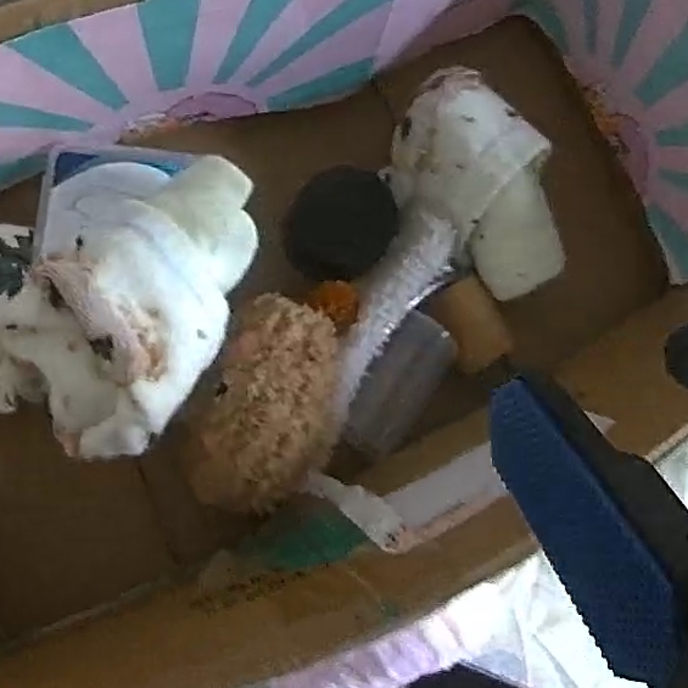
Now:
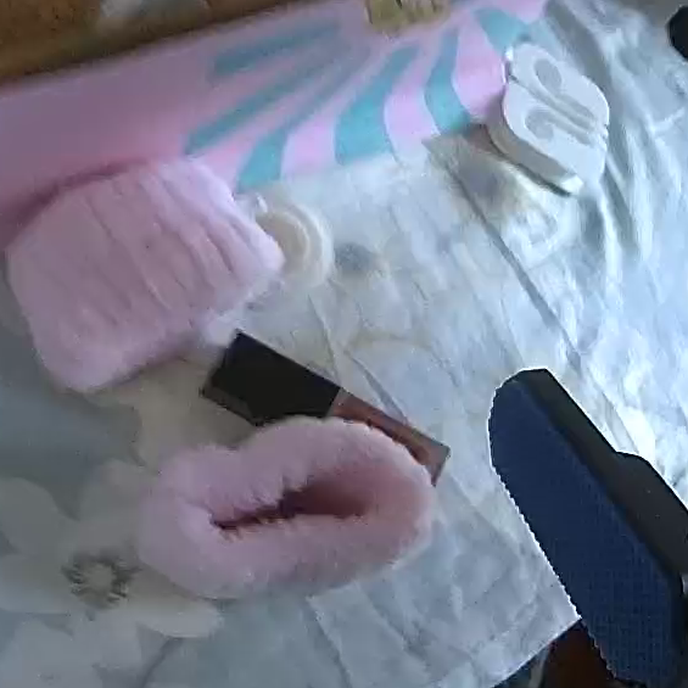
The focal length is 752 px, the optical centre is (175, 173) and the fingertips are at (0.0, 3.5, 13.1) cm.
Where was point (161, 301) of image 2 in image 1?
[394, 674]
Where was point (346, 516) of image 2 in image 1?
out of view
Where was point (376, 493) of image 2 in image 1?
out of view
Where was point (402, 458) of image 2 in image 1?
out of view
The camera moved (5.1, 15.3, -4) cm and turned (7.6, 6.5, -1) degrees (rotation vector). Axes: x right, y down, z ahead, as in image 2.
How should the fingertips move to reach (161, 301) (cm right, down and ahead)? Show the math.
Match in image 1: (394, 674)
Lens distortion: too large to triangulate
Depth by eye ≈ 22.4 cm
Right of the camera = (x - centre x) · depth / focal length = (161 - 175) · 22.4 / 752 = -0.4 cm
Down from the camera = (y - centre y) · depth / focal length = (301 - 173) · 22.4 / 752 = 3.8 cm
Offset = (right, down, depth) - fingertips = (-0.4, 3.8, 22.4) - (0.0, 3.5, 13.1) = (-0.4, 0.3, 9.3) cm
Would the fingertips close on that exact spot? no
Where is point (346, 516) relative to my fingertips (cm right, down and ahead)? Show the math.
Match in image 1: out of view, so can't triangulate
Depth by eye ≈ 19.3 cm
Right of the camera ≈ 4.9 cm
Down from the camera ≈ 9.7 cm
Offset = (right, down, depth) - fingertips = (4.9, 9.7, 19.3) - (0.0, 3.5, 13.1) = (4.9, 6.2, 6.2) cm
Would the fingertips close on that exact spot? no
